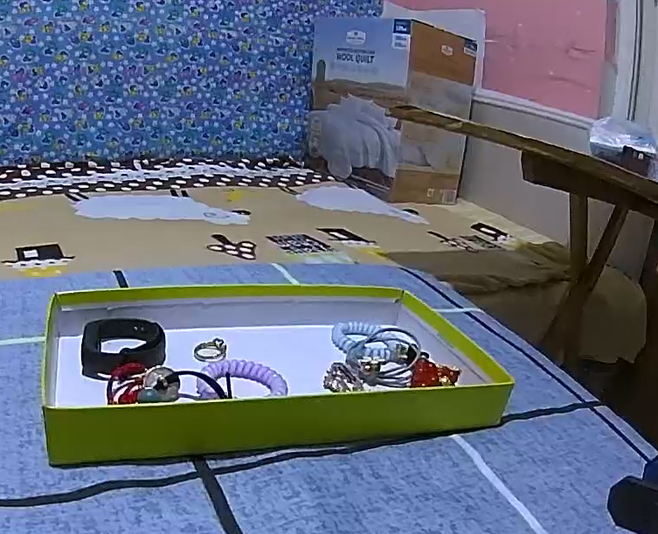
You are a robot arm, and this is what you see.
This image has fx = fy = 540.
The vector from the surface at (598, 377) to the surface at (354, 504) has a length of 1132 mm.
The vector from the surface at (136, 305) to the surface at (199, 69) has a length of 1285 mm.
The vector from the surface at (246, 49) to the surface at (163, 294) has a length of 1351 mm.
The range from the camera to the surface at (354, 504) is 237 mm.
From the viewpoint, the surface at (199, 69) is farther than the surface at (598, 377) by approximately 310 mm.
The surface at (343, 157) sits 1595 mm from the camera.
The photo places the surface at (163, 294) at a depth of 372 mm.
